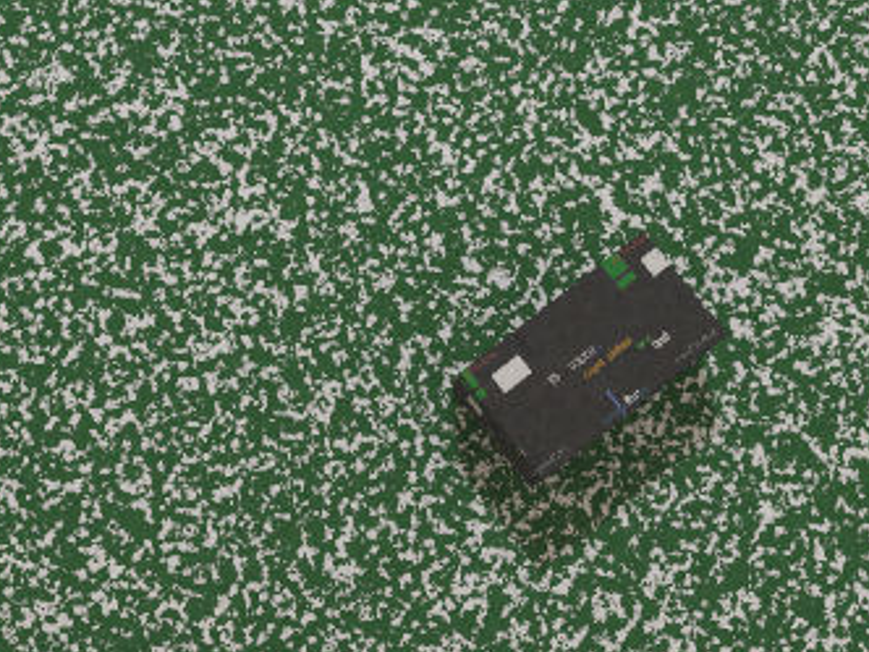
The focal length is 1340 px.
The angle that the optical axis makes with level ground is 80 deg.
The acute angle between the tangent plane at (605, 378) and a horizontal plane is 0 deg.
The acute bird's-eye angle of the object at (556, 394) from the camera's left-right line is 38 deg.
